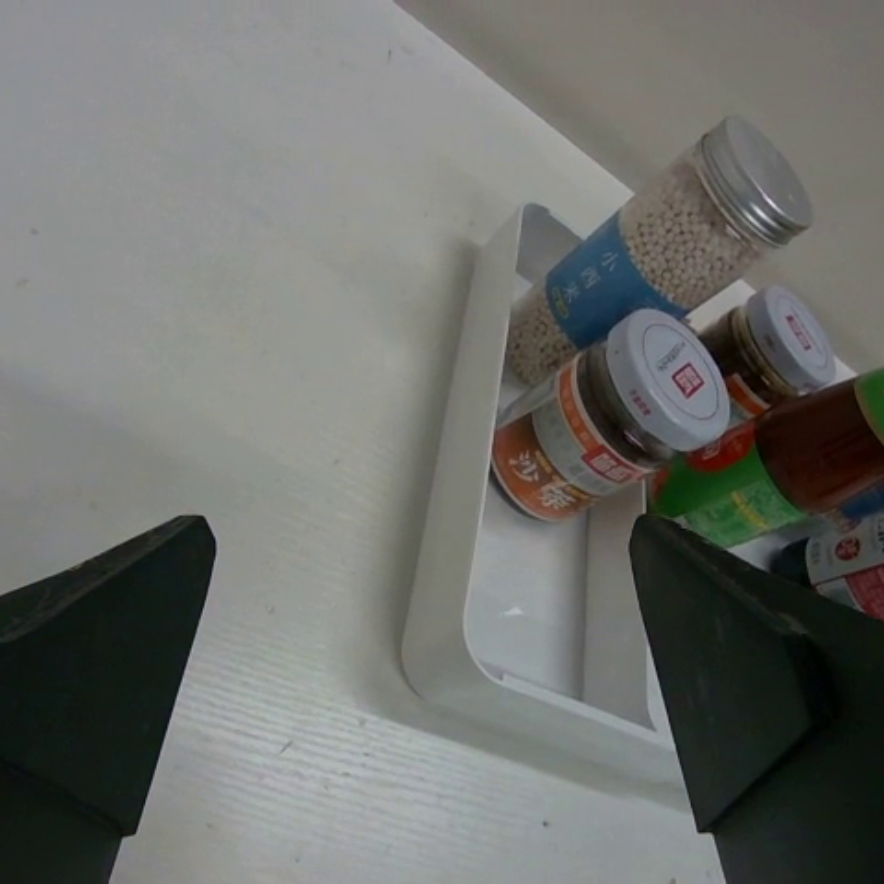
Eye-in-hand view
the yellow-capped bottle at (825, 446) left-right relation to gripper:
right
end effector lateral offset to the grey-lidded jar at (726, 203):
right: 0.118 m
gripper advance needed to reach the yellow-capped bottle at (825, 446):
0.111 m
